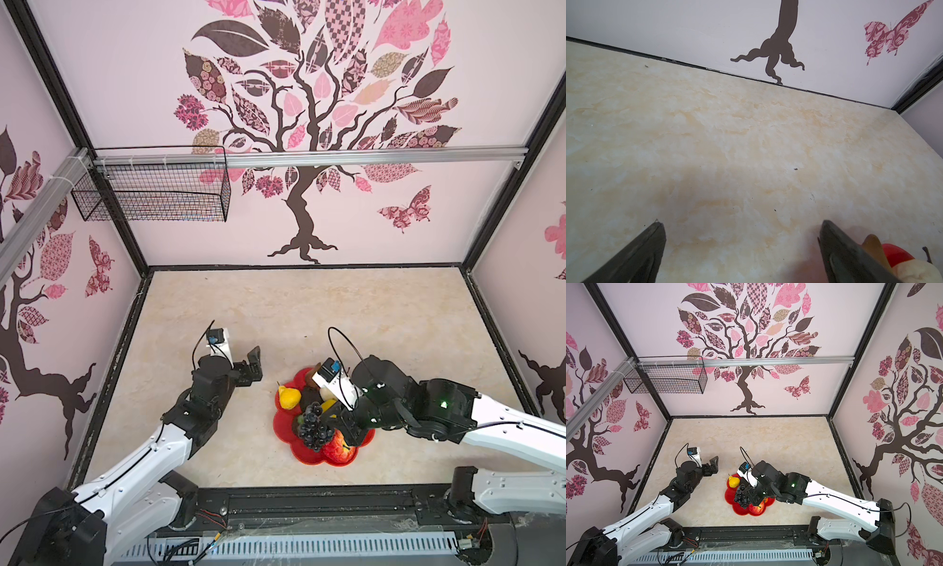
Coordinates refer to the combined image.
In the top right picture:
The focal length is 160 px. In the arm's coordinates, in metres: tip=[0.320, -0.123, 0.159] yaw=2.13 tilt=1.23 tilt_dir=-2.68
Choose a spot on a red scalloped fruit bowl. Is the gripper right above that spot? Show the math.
Red scalloped fruit bowl: at (894, 251)
Where the gripper would land: (708, 268)
Offset right in the image ≈ 0.253 m
Offset up in the image ≈ 0.019 m
Image right, in the arm's axes = (cos(yaw), sin(yaw)) = (cos(2.13), sin(2.13)) = (-0.531, 0.848)
Image up, in the arm's axes = (-sin(yaw), cos(yaw)) = (-0.848, -0.531)
Move = offset right * image right + offset up * image up = 0.253 * (-0.531, 0.848) + 0.019 * (-0.848, -0.531) = (-0.150, 0.204) m
Target = tip + move = (0.320, -0.123) + (-0.150, 0.204) = (0.170, 0.081) m
Distance to move = sqrt((-0.150)^2 + 0.204^2) = 0.253 m
Lined up (within 0.02 m)? 0.253 >= 0.02, so no
